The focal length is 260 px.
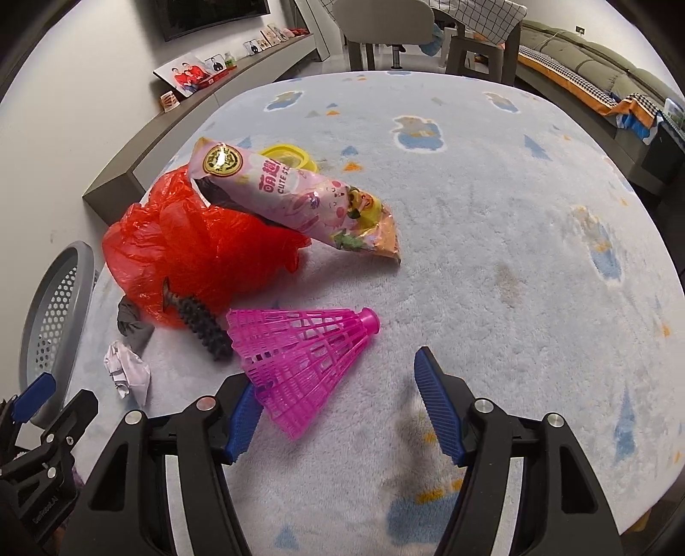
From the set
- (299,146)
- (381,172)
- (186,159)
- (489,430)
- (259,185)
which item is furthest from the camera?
(186,159)

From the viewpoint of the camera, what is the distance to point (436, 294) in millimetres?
147

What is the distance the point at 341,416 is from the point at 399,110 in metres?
0.33

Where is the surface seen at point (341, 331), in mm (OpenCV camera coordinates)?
(-1, 19, 125)

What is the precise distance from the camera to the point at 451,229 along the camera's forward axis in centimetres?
16.8

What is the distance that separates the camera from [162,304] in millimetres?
155

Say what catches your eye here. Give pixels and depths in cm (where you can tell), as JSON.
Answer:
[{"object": "yellow ring-shaped lid", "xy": [291, 161]}, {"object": "pink printed snack packet", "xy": [291, 201], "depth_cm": 11.7}, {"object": "magenta plastic shuttlecock", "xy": [300, 355], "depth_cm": 10.9}]

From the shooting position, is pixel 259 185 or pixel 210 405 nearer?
pixel 210 405

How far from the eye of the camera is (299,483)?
106 millimetres

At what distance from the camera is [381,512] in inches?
3.70

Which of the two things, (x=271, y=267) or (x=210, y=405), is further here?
(x=271, y=267)

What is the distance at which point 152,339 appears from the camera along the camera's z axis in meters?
0.15

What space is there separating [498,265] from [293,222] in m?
0.13

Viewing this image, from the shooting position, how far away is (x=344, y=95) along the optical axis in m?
0.31

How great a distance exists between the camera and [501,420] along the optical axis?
65 millimetres

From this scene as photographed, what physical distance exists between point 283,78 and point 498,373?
95.19 inches

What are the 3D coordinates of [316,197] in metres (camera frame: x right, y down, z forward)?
(-0.014, -0.047, 0.125)

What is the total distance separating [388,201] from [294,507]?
0.678ft
